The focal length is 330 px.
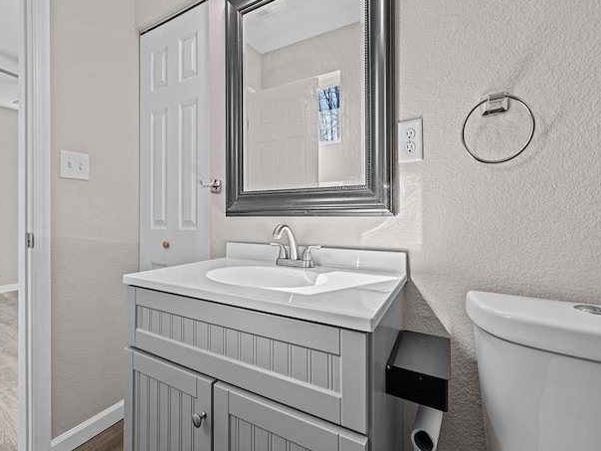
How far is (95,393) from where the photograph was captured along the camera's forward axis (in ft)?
4.82

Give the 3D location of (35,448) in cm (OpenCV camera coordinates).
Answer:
(-101, 85, 123)

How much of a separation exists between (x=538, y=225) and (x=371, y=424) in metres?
0.63

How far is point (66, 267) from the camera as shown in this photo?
4.49 ft

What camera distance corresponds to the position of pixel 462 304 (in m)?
0.92

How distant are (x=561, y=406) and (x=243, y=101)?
1.31 meters

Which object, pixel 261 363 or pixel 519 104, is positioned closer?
pixel 261 363

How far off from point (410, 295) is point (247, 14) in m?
1.22

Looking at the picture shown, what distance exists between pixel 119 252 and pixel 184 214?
39 centimetres

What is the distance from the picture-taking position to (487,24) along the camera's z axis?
2.94ft

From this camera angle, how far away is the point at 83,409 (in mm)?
1416

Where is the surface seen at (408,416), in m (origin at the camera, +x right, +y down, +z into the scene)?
(0.32, 0.58, 0.99)

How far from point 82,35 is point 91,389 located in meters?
1.56

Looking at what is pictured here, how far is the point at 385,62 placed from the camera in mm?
1014

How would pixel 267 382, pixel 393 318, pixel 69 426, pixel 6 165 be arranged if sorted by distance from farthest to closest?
pixel 6 165 > pixel 69 426 > pixel 393 318 > pixel 267 382

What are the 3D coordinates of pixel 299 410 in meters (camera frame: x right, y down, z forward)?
(0.00, 0.37, 0.66)

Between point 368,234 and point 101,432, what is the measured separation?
1502 millimetres

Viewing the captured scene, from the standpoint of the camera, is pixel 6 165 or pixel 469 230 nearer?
pixel 469 230

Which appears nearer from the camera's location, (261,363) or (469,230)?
(261,363)

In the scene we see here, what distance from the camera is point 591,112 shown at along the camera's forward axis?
0.78 metres

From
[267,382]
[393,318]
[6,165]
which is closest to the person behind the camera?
[267,382]

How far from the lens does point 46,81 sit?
1279 millimetres

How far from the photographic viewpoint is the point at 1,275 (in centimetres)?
406
